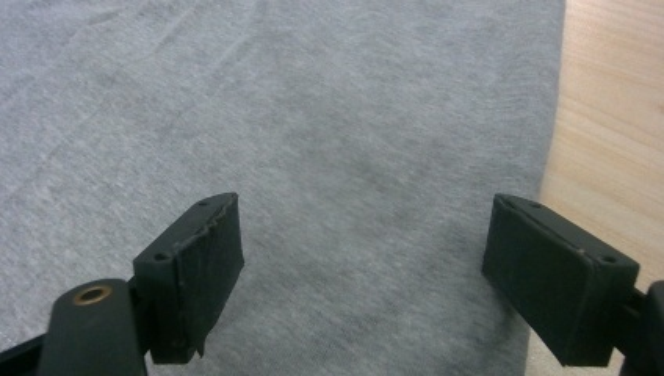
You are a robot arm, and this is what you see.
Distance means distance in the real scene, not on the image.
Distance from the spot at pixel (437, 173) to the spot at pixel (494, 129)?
0.028 m
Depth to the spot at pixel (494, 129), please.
0.115 m
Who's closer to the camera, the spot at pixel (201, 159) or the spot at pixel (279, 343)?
the spot at pixel (279, 343)
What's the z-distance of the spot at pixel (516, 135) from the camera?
0.111 m
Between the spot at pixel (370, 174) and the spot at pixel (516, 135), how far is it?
0.050 m
